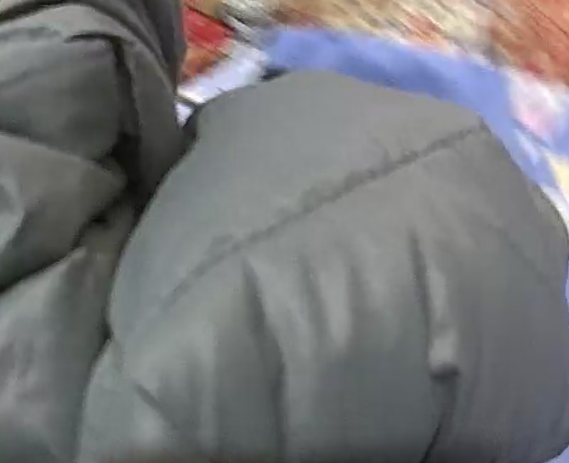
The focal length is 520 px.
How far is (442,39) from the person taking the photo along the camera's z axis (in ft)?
1.770

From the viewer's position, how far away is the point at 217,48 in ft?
2.517

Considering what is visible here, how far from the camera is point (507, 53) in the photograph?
492mm

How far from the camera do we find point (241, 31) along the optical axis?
2.453 ft

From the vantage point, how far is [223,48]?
76.4cm

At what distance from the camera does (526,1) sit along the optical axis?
0.474 meters

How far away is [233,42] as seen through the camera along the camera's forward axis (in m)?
0.759
